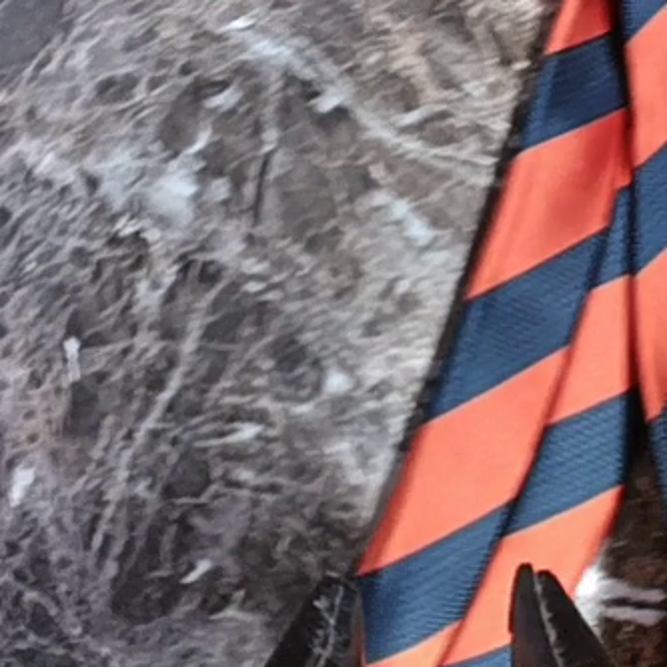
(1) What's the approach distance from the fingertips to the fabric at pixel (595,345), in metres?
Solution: About 0.062 m.
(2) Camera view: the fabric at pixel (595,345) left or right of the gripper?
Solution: Right.
